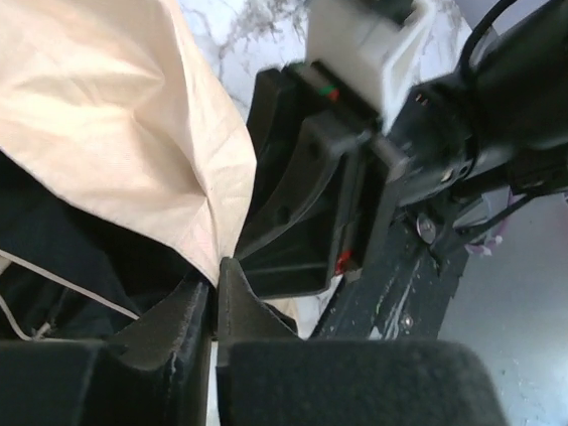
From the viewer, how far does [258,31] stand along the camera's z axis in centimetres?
36.0

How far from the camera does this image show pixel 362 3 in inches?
5.59

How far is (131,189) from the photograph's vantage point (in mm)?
131

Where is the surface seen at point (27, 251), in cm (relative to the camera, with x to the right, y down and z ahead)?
(-10.8, 1.6, 17.3)

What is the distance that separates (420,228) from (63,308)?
1.113 ft

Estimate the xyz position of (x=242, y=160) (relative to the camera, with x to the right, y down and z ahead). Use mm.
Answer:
(-14, -17, 144)

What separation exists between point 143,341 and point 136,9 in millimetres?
108

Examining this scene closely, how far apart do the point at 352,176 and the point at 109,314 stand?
0.451ft

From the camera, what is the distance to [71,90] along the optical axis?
0.13 meters

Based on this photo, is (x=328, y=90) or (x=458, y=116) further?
(x=458, y=116)

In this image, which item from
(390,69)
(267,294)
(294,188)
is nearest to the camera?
(390,69)

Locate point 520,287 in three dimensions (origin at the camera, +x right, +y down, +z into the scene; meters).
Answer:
(0.290, 0.092, 0.568)

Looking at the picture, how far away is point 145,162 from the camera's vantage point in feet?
0.45

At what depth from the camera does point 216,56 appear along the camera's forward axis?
32.4 cm

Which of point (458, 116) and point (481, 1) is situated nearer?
point (458, 116)

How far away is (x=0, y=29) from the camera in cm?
12.0

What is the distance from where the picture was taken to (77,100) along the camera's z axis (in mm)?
131

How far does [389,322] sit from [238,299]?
315 millimetres

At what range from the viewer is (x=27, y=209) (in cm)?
17.9

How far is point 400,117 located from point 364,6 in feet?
0.24

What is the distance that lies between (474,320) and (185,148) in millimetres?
440

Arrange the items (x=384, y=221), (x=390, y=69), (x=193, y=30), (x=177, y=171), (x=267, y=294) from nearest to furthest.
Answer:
(x=177, y=171) → (x=390, y=69) → (x=384, y=221) → (x=267, y=294) → (x=193, y=30)

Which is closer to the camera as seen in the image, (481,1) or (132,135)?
(132,135)
